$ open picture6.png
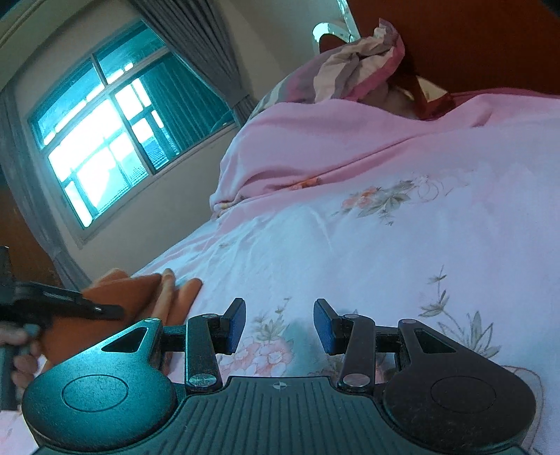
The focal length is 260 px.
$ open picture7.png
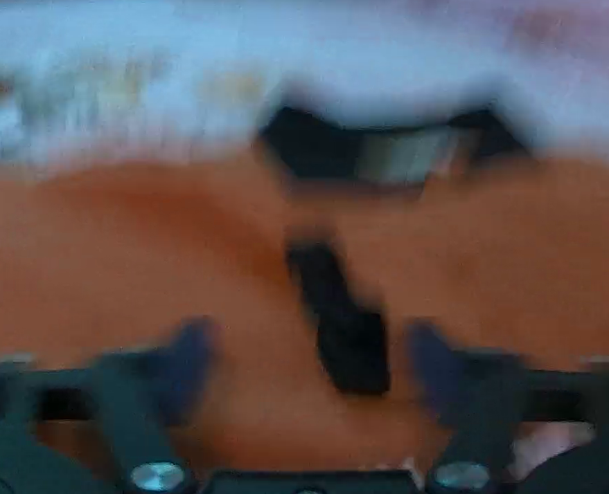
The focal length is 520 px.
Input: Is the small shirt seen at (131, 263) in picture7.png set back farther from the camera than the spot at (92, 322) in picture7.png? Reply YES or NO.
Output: YES
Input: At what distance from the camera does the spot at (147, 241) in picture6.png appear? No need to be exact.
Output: roughly 67 in
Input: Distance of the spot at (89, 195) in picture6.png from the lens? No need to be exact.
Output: roughly 65 in
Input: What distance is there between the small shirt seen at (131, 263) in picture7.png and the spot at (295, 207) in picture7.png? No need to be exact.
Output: roughly 3 in
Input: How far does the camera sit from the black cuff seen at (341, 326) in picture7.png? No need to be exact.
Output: roughly 7 in
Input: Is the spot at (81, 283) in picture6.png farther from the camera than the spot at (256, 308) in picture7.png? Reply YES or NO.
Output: YES
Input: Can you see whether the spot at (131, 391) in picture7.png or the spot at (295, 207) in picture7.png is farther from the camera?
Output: the spot at (295, 207) in picture7.png
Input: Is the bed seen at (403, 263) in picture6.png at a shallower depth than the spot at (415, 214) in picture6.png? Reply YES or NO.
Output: YES
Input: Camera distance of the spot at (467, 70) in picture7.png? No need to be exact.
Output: roughly 20 in
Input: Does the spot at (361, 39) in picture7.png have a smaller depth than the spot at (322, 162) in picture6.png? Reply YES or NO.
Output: NO
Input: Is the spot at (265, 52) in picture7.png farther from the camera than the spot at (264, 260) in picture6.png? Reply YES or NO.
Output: YES
